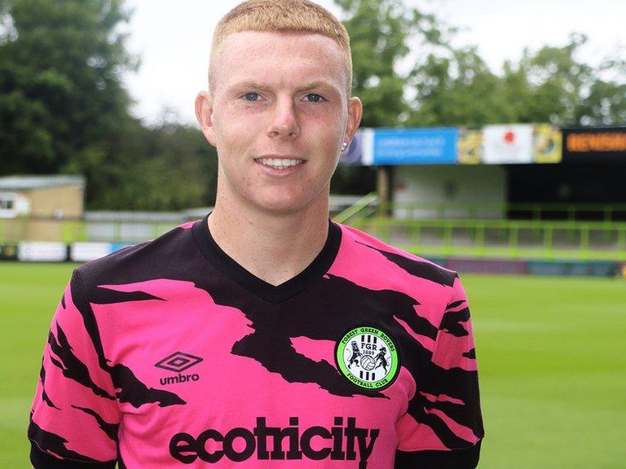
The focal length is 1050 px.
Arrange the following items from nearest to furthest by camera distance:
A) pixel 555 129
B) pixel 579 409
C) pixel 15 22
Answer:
pixel 579 409
pixel 555 129
pixel 15 22

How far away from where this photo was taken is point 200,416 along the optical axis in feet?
7.75

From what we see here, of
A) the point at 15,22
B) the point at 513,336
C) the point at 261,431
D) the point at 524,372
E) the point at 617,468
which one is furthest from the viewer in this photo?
the point at 15,22

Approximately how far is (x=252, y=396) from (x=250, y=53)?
0.77 metres

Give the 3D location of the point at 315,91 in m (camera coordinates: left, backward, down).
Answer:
(-0.01, -2.36, -0.32)

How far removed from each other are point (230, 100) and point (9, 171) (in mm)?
61017

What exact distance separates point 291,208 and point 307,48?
0.36m

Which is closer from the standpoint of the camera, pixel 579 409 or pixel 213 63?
pixel 213 63

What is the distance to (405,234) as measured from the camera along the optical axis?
41.7 m

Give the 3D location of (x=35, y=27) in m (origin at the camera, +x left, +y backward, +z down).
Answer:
(16.53, -62.16, -12.36)

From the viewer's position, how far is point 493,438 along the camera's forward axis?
25.6 ft

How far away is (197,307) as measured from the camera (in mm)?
2452

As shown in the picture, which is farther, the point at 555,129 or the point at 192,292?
the point at 555,129

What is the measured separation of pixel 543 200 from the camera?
44587 mm

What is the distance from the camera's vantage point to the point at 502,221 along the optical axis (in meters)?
42.1

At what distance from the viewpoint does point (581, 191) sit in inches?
1729

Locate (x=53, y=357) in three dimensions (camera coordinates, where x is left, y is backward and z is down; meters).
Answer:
(0.62, -2.48, 0.29)

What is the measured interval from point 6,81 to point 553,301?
45.9m

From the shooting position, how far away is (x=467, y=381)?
8.58 ft

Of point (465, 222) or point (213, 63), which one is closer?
point (213, 63)

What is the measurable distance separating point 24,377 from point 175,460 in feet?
27.6

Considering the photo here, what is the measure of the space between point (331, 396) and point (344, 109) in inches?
25.8

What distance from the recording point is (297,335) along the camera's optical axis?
7.97 ft
